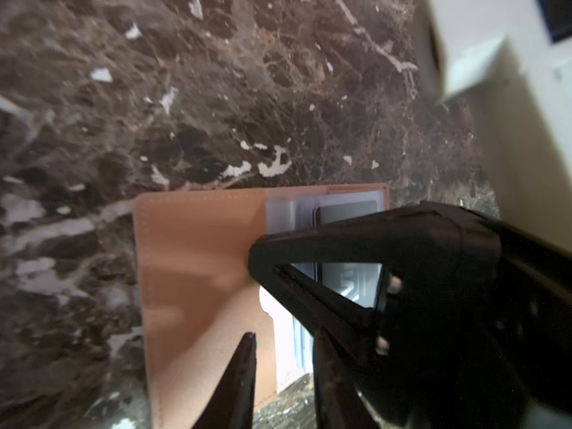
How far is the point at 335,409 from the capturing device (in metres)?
0.062

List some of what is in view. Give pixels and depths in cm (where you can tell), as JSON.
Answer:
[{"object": "dark credit card", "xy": [347, 213]}, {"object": "card holder", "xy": [198, 267], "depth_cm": 11.0}]

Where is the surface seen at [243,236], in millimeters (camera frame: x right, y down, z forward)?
(-22, 10, 121)

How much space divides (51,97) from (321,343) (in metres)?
0.122

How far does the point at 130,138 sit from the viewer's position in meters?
0.093

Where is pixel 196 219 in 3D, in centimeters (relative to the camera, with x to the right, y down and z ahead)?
(-4.1, 0.2, 10.8)

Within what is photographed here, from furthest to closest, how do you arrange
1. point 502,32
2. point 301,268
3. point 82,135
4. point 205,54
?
point 301,268 > point 205,54 > point 82,135 > point 502,32

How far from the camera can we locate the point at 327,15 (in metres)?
0.144

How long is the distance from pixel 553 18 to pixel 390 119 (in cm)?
13.1

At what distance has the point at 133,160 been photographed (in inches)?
3.69

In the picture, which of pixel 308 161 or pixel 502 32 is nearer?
pixel 502 32

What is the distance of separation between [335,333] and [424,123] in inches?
7.64

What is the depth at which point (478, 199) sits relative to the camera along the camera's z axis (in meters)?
0.284

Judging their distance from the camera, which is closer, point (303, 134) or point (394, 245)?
point (394, 245)

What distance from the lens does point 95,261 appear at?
0.293 feet

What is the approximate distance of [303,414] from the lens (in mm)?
152

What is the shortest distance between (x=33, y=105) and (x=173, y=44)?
0.054m

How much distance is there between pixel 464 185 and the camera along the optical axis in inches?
10.32
